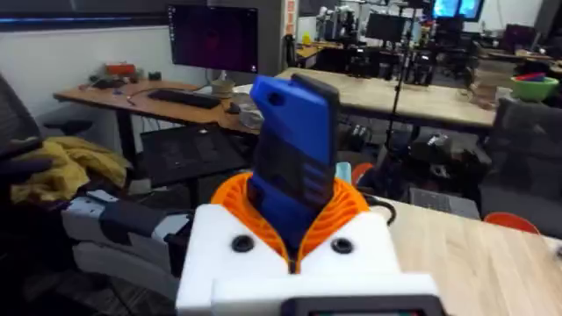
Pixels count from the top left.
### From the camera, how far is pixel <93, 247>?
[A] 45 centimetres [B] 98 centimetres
[A] 45 centimetres

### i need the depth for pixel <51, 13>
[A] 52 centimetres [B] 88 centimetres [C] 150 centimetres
[C] 150 centimetres

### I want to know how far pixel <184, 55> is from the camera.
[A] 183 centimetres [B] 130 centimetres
[A] 183 centimetres

